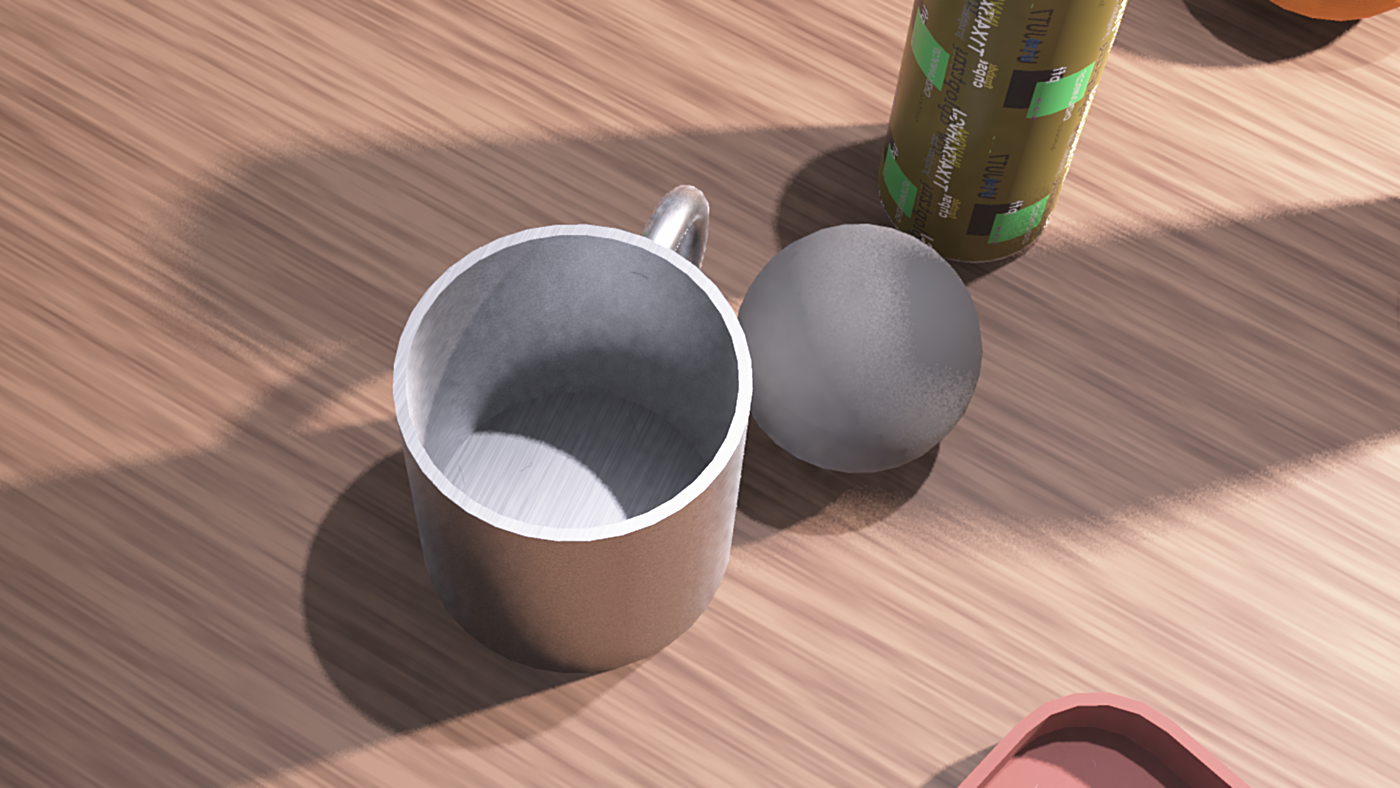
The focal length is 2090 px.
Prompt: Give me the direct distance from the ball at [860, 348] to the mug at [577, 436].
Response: It comes to 9.3 cm.

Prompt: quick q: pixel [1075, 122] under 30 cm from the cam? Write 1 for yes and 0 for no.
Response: 0

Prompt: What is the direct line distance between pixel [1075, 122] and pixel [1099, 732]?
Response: I get 16.2 cm.

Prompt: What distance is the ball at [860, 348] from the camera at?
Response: Close to 52.8 cm.

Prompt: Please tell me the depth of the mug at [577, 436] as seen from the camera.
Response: Approximately 57.8 cm.

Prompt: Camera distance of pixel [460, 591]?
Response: The depth is 52.9 cm.

